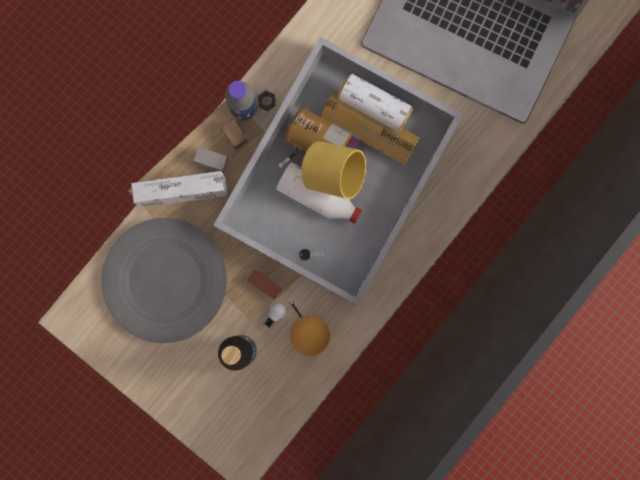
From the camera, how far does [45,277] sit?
2.701 meters

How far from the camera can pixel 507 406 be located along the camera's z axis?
2.683 m

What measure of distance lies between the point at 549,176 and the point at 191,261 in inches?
46.86

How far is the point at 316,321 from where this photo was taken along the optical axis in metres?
1.868

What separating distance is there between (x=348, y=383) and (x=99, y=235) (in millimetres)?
764

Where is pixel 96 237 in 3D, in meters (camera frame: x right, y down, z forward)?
(-0.591, -0.007, 2.710)

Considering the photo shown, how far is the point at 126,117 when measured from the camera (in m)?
2.735

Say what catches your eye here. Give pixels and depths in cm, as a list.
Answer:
- block [211,159]: 191.2 cm
- bulb [275,314]: 189.9 cm

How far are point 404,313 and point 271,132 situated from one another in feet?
3.163

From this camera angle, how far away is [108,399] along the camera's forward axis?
2678 millimetres

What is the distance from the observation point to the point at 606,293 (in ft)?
8.881

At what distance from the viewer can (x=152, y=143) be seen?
107.47 inches

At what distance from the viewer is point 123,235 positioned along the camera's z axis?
1.919 metres

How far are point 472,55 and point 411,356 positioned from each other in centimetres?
99.0

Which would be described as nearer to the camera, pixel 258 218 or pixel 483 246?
pixel 258 218

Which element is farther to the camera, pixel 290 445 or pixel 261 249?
pixel 290 445

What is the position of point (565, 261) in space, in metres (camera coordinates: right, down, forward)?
(0.423, 0.037, 1.766)

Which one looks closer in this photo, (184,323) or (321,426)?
(184,323)
